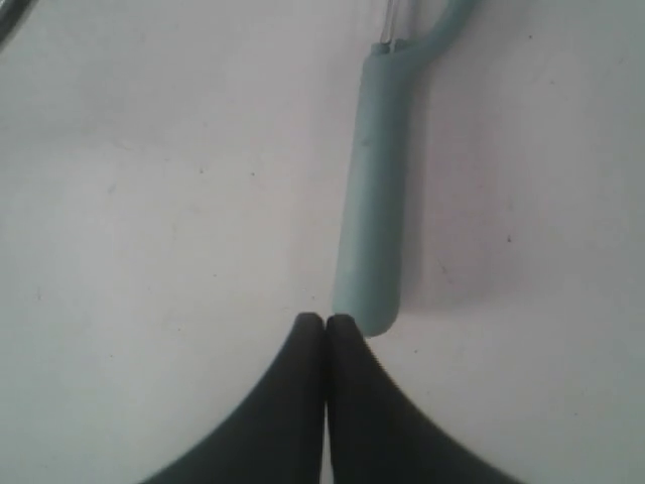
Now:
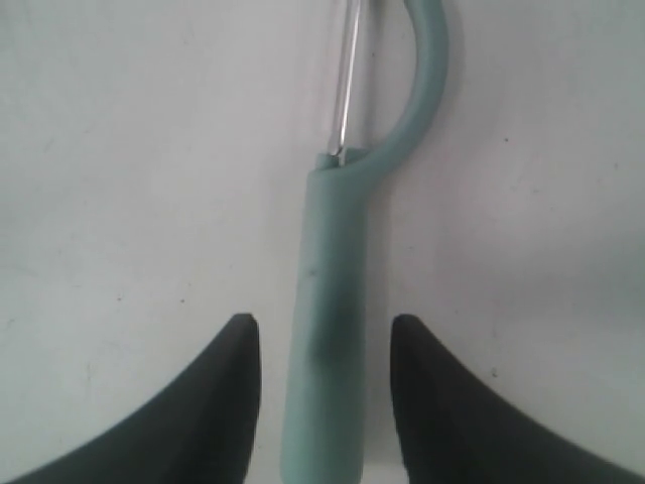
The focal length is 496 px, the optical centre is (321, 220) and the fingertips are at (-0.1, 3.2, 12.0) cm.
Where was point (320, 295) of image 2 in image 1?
[372, 161]
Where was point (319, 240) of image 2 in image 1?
[373, 114]
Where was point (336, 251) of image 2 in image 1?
[386, 124]
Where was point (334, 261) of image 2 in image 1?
[384, 133]
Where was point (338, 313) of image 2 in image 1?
[387, 173]
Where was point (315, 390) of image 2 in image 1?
[368, 229]
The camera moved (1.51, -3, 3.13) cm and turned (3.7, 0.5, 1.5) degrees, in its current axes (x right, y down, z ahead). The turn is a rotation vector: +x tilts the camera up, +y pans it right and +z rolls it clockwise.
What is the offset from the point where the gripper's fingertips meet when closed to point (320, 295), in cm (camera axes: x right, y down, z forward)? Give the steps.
In image 1: (372, 161)
Lens distortion: small
With the camera's turn undone = (372, 161) rotated by (-3.7, -0.5, -1.5) degrees = (366, 192)
Disparity in y = 192 - 295 = -103 px
Pixels from centre = 192 - 220 = -28 px
Depth = (focal length × move down - pixels from centre × move ahead) / disparity = (496 × (-3) - (-28) × 3.13) / (-103) = (-1488 - (-87.64)) / (-103) = -1400.36 / (-103) = 13.6 cm
Right of the camera = (x - centre x) × depth / focal length = (320 - 321) × 13.6 / 496 = 0.0 cm
Down from the camera = (y - centre y) × depth / focal length = (295 - 220) × 13.6 / 496 = 2.1 cm
Offset = (right, down, depth) - fingertips = (0.0, 2.1, 13.6) - (-0.1, 3.2, 12.0) = (0.1, -1.1, 1.6) cm
Between the fingers? no
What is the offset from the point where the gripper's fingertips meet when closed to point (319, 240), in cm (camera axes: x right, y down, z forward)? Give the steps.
In image 1: (373, 114)
Lens distortion: small
With the camera's turn undone = (373, 114) rotated by (-3.7, -0.5, -1.5) degrees = (366, 146)
Disparity in y = 146 - 240 = -94 px
Pixels from centre = 146 - 220 = -74 px
Depth = (focal length × move down - pixels from centre × move ahead) / disparity = (496 × (-3) - (-74) × 3.13) / (-94) = (-1488 - (-231.62)) / (-94) = -1256.38 / (-94) = 13.4 cm
Right of the camera = (x - centre x) × depth / focal length = (319 - 321) × 13.4 / 496 = -0.1 cm
Down from the camera = (y - centre y) × depth / focal length = (240 - 220) × 13.4 / 496 = 0.5 cm
Offset = (right, down, depth) - fingertips = (-0.1, 0.5, 13.4) - (-0.1, 3.2, 12.0) = (0.0, -2.7, 1.4) cm
Between the fingers? no
